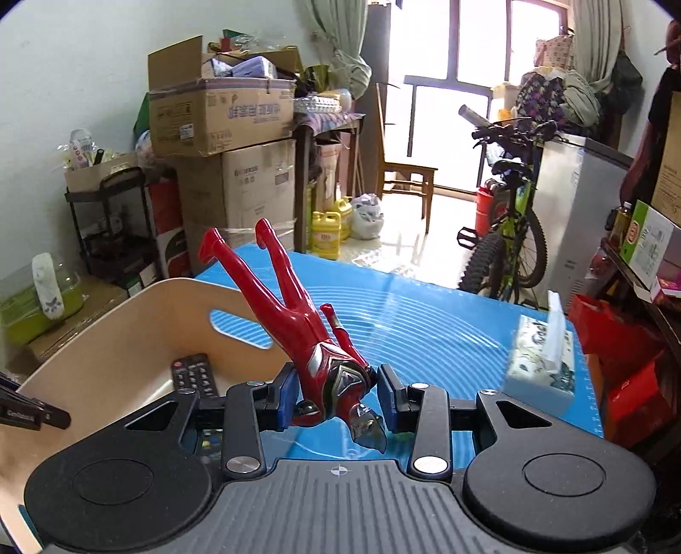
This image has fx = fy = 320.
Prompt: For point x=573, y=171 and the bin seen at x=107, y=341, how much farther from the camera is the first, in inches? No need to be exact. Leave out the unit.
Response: 29

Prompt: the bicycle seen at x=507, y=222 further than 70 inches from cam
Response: No

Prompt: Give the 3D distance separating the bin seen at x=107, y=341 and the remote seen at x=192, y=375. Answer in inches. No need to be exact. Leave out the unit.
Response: 4

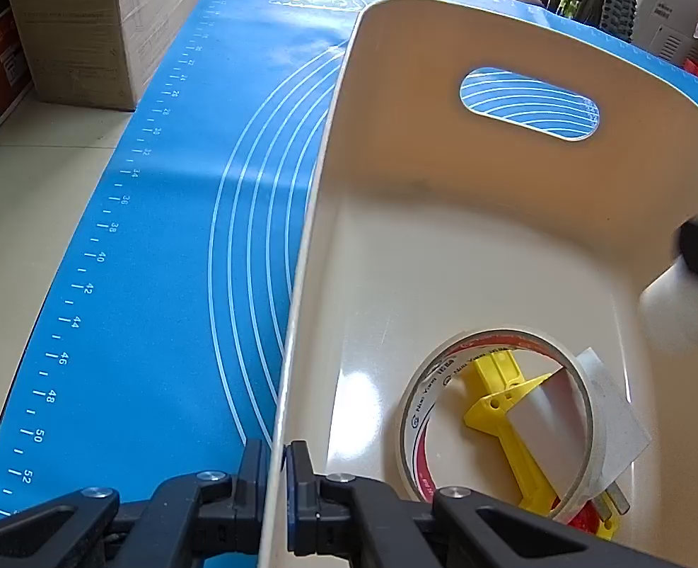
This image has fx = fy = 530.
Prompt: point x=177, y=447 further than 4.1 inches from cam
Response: Yes

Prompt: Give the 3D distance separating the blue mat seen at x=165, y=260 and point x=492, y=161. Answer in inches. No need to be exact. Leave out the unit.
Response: 7

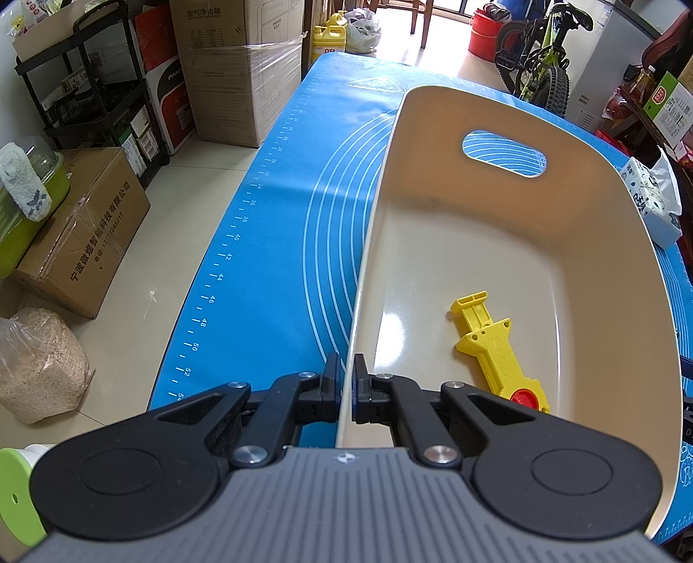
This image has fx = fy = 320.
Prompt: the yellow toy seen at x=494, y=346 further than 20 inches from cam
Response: No

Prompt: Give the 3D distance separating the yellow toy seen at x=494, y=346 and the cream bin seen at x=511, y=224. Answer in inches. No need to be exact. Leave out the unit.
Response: 5

